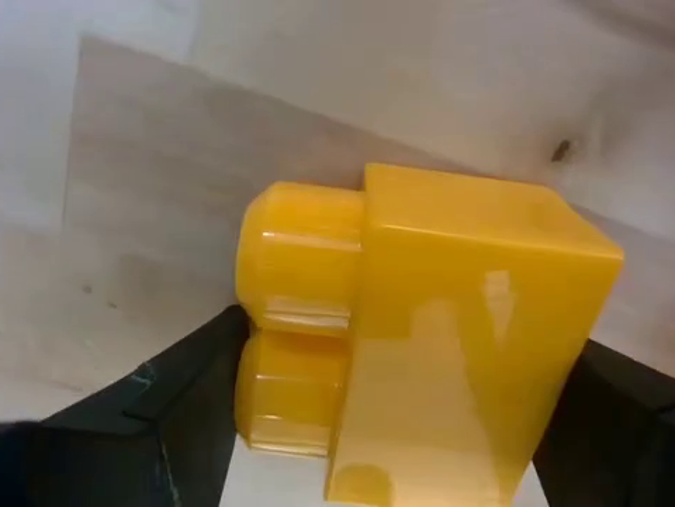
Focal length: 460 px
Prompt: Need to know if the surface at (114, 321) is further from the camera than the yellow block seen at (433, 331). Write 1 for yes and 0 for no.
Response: 1

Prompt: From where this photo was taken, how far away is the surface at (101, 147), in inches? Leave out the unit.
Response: 3.5

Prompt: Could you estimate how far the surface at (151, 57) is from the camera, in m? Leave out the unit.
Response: 0.082

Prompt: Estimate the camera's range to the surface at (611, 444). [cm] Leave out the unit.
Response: 6.7

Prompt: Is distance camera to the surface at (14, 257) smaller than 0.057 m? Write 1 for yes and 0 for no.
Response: 0

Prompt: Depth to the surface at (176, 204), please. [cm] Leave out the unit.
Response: 9.5

